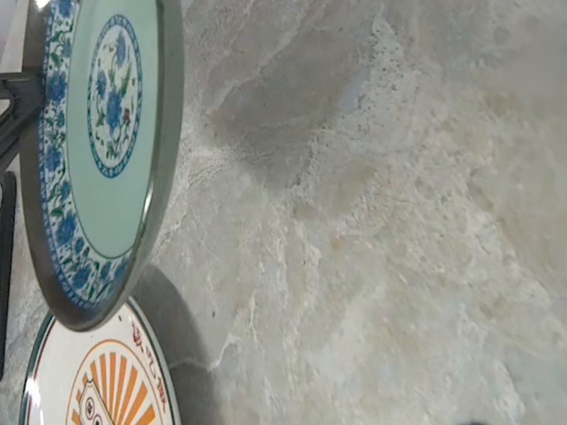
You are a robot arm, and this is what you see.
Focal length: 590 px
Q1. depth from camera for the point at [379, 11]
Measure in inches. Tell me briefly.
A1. Close to 9.0 in.

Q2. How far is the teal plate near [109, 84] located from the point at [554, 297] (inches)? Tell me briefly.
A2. Roughly 6.0 in in a straight line.

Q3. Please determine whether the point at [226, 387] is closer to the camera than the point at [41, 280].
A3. no

